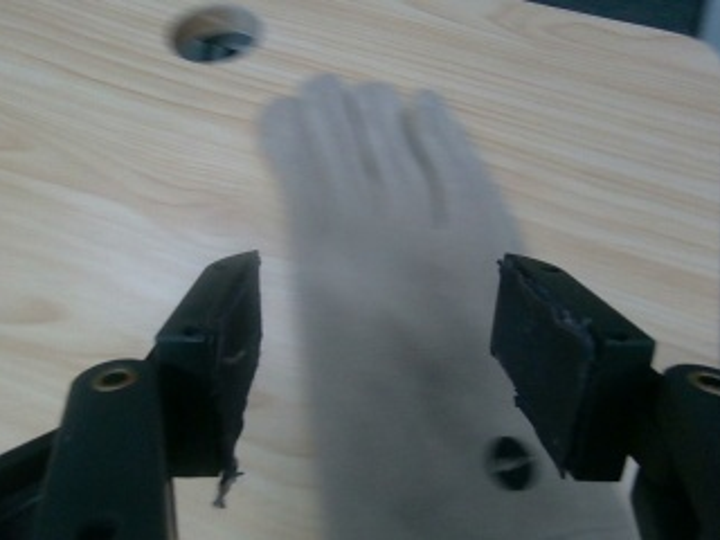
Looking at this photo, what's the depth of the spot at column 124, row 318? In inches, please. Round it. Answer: 7 in
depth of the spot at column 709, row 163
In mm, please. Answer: 219 mm
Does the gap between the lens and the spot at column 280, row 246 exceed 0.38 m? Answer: no
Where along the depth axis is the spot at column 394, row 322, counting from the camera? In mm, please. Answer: 159 mm
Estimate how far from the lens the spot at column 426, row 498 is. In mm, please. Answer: 138 mm
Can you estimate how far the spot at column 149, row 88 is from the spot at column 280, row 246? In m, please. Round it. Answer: 0.12 m
